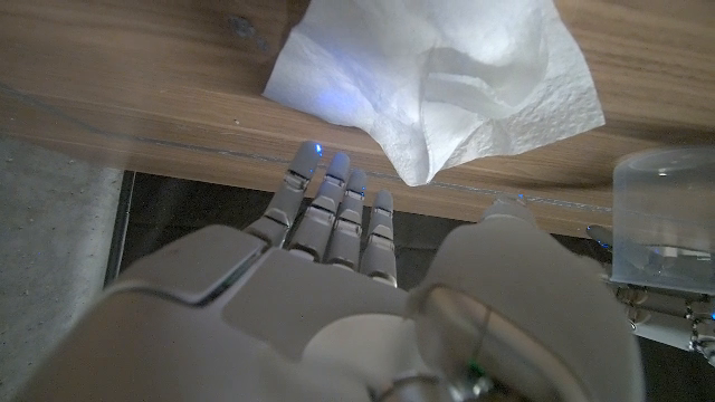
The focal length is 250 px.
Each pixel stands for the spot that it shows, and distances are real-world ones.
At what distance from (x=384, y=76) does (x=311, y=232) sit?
93mm

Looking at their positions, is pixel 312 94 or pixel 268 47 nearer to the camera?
pixel 268 47

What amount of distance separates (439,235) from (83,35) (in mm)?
598

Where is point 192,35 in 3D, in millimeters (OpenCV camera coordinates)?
(-90, -86, 132)

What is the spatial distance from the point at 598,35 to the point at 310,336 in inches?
5.95

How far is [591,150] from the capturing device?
0.644ft

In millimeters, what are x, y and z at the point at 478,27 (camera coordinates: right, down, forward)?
(48, -70, 103)

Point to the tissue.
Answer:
(447, 73)

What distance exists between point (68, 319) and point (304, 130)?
683 mm

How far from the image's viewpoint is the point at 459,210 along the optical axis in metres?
0.504

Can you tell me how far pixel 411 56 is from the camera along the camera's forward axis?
0.122 meters

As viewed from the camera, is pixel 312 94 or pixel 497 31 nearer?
pixel 497 31

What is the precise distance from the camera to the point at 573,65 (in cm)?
11.6

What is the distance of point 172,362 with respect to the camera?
47 millimetres

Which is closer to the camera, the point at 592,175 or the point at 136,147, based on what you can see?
the point at 592,175

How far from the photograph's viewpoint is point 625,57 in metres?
0.111

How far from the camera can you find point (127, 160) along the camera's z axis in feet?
1.458

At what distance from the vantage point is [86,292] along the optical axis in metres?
0.541
